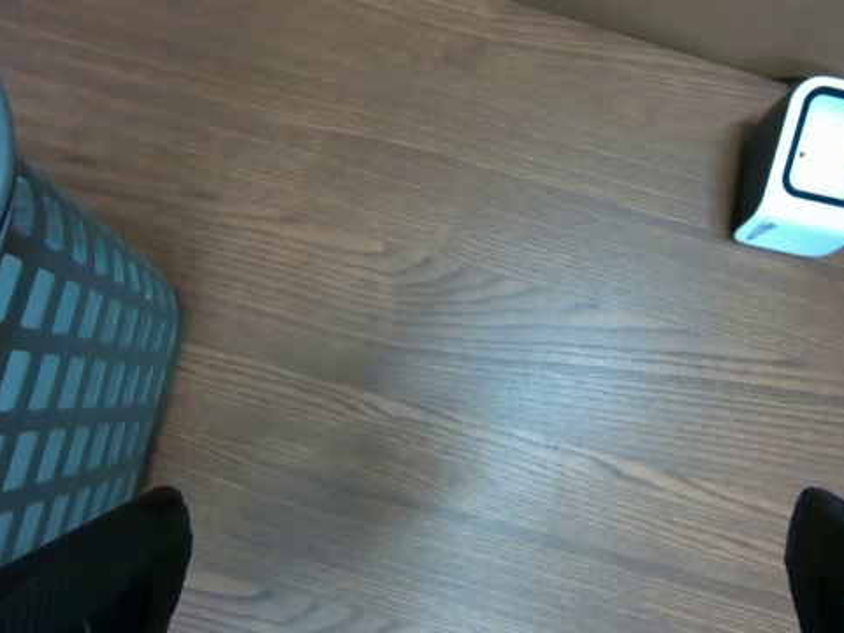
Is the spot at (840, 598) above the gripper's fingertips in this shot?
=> No.
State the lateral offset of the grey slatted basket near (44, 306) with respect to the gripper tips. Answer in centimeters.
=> Left 19.1 cm.
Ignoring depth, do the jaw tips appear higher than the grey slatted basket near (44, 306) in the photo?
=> No.
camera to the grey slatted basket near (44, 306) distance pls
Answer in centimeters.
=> Roughly 24.9 cm.
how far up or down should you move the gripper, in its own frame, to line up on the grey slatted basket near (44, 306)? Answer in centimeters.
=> Down 3.3 cm.
